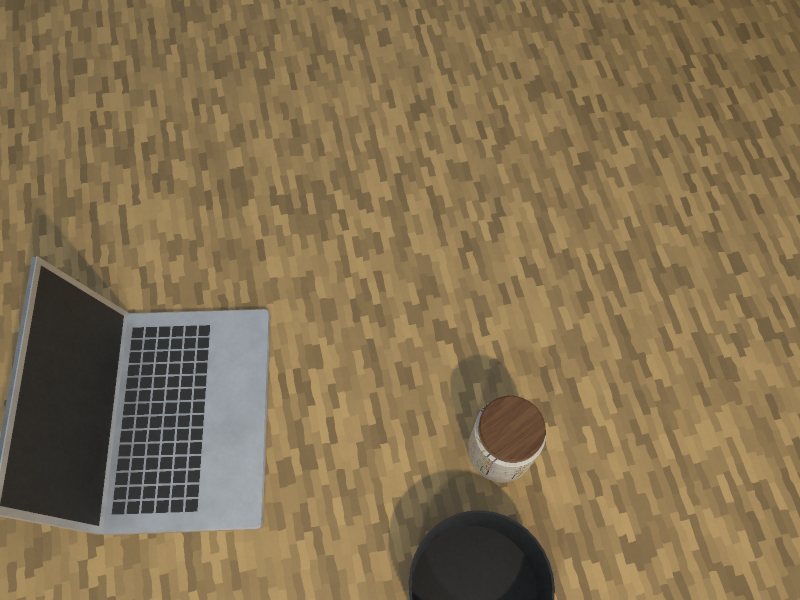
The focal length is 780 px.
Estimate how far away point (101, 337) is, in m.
1.060
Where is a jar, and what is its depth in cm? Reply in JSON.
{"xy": [506, 438], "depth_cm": 94.7}
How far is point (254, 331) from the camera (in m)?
1.119
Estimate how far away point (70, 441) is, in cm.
97.0
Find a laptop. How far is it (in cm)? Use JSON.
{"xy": [134, 415], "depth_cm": 106.7}
